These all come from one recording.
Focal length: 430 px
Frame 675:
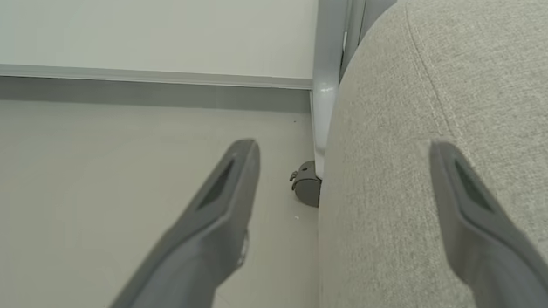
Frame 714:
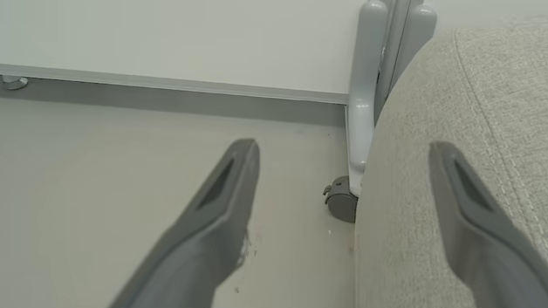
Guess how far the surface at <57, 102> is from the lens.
756 mm

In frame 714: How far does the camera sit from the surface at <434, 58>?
303 mm

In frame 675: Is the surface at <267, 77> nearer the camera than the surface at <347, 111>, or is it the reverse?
the surface at <347, 111>

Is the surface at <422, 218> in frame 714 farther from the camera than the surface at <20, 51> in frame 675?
no

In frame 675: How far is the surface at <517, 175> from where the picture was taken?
155 mm

